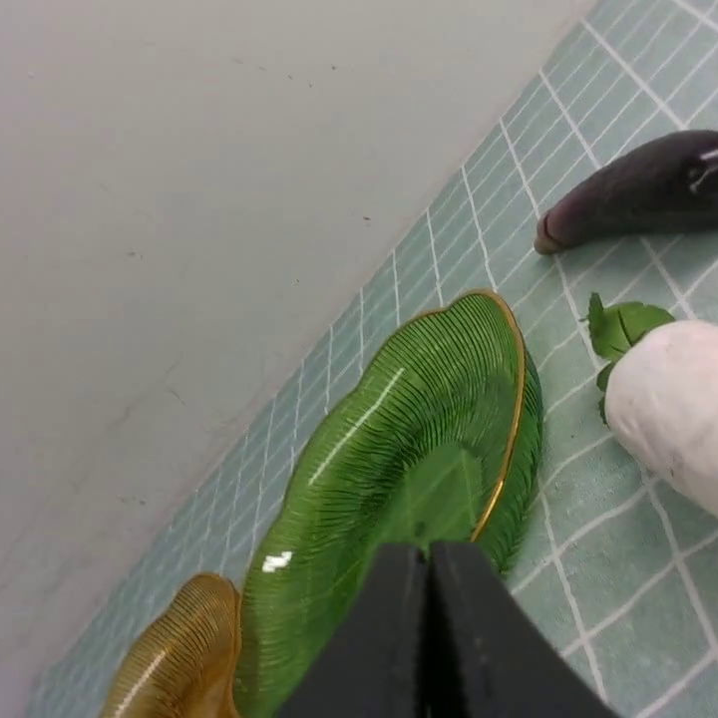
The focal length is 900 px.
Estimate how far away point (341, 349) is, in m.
0.779
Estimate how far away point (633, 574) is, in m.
0.327
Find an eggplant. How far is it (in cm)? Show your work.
Location: (678, 187)
Edge pixels: (637, 147), (650, 233)
Span in pixels = √((650 - 637)² + (233 - 147)²) = 87 px
True span ≈ 3.9 cm
Distance = focal length × true span / span in pixels = 900 × 3.9 / 87 = 40.3 cm
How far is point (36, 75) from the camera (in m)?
0.728
